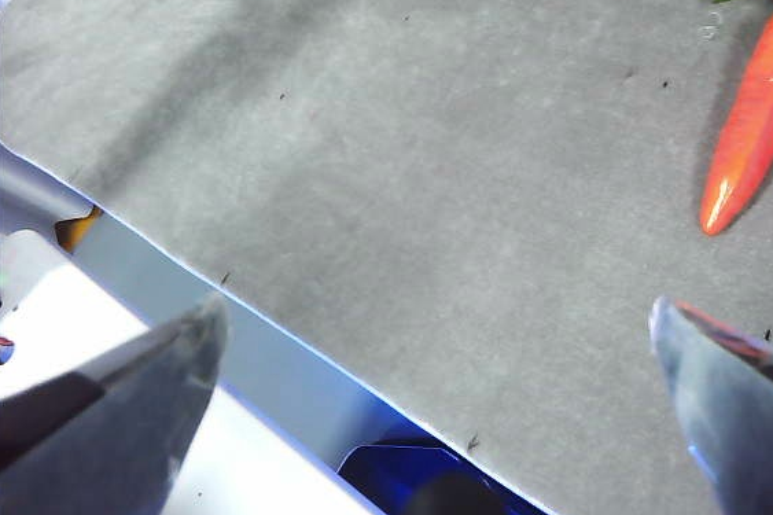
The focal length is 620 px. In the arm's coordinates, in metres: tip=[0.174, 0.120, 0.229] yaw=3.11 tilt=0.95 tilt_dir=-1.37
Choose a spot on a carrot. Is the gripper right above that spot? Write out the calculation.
Carrot: pixel (772, 109)
Where the gripper would land: (573, 466)
Offset right in the image ≈ 0.127 m
Offset up in the image ≈ 0.166 m
Image right, in the arm's axes = (cos(yaw), sin(yaw)) = (cos(3.11), sin(3.11)) = (-1.000, 0.032)
Image up, in the arm's axes = (-sin(yaw), cos(yaw)) = (-0.032, -1.000)
Move = offset right × image right + offset up × image up = 0.127 × (-1.000, 0.032) + 0.166 × (-0.032, -1.000) = (-0.132, -0.162) m
New position = tip + move = (0.174, 0.120) + (-0.132, -0.162) = (0.042, -0.042) m
Length of the move = √((-0.132)² + (-0.162)²) = 0.209 m
Lined up (within 0.02 m)? 0.209 ≥ 0.02, so no
